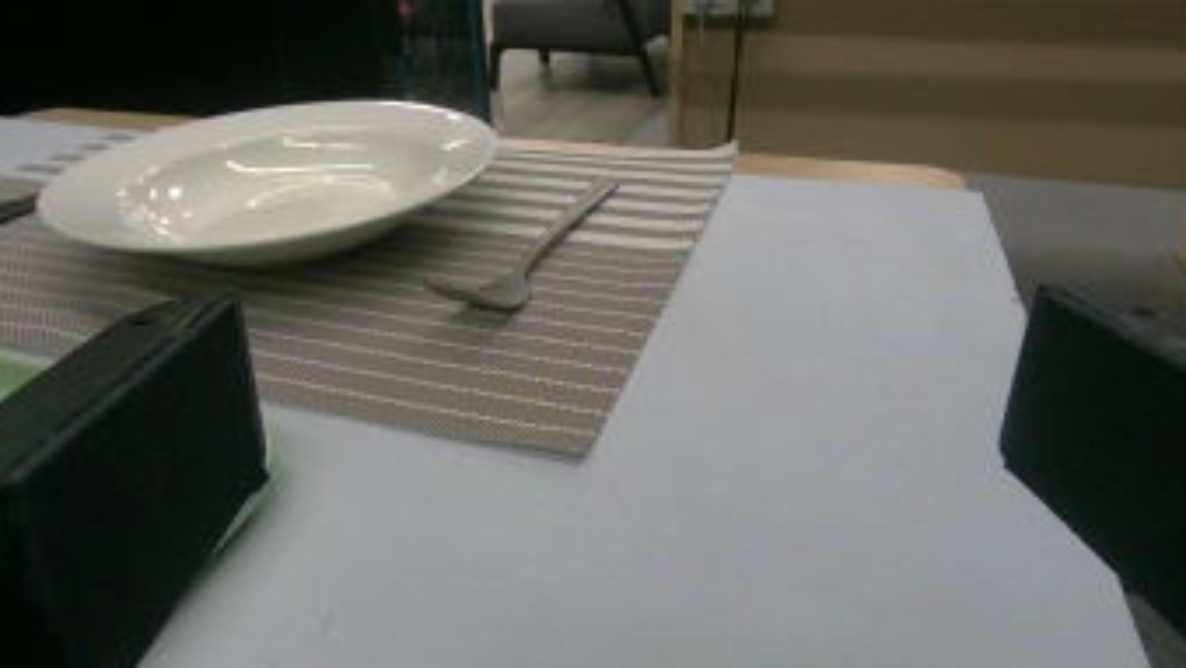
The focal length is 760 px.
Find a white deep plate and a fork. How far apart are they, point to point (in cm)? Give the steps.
White deep plate: at (267, 176), depth ≈ 42.7 cm
Fork: at (505, 295), depth ≈ 31.6 cm
Offset across the image ≈ 16.1 cm
Depth offset = 42.7 - 31.6 = 11.1 cm
Straight-line distance = √(offset across the image² + depth offset²) = √(16.1² + 11.1²) = 19.6 cm
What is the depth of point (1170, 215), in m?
2.07
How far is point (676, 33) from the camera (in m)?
1.50
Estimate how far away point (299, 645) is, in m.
0.18
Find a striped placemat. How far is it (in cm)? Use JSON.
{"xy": [414, 330], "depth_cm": 29.8}
